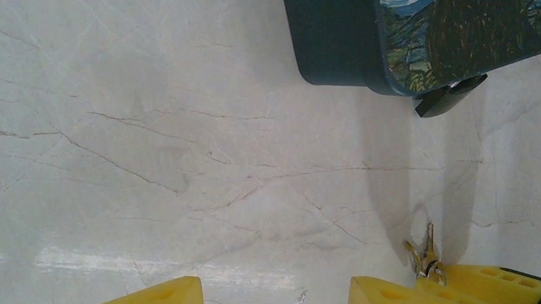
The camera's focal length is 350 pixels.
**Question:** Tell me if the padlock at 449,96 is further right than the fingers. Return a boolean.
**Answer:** true

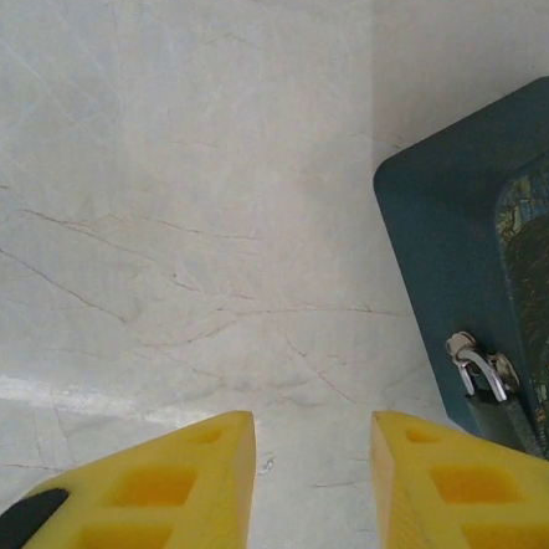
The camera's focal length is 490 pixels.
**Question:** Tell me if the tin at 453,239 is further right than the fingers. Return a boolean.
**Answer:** true

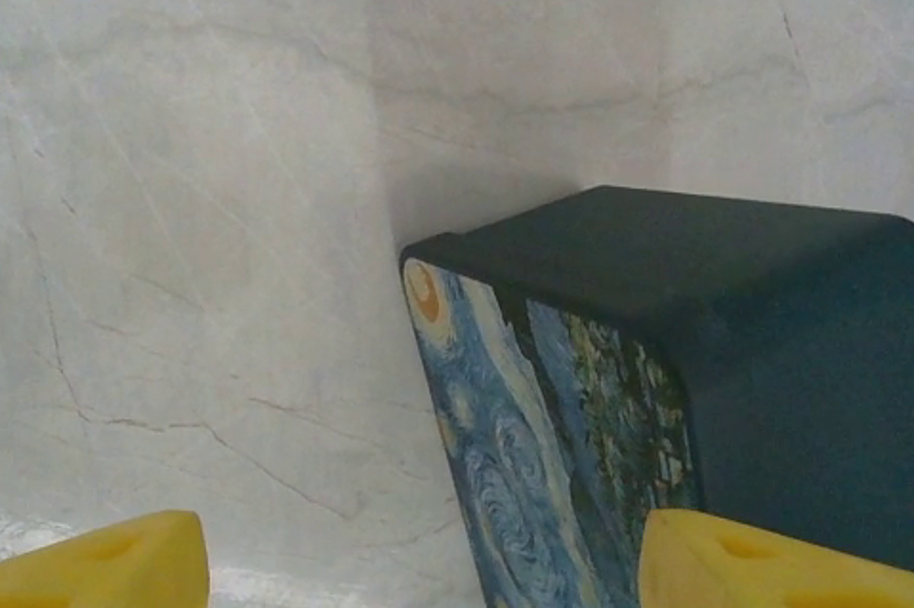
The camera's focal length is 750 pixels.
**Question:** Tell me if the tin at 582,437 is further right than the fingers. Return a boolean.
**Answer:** true

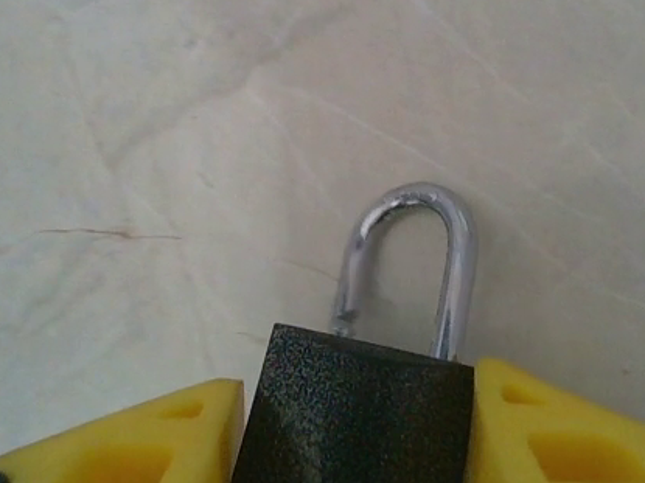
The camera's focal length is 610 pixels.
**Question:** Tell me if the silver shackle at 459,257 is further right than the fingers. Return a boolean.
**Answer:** true

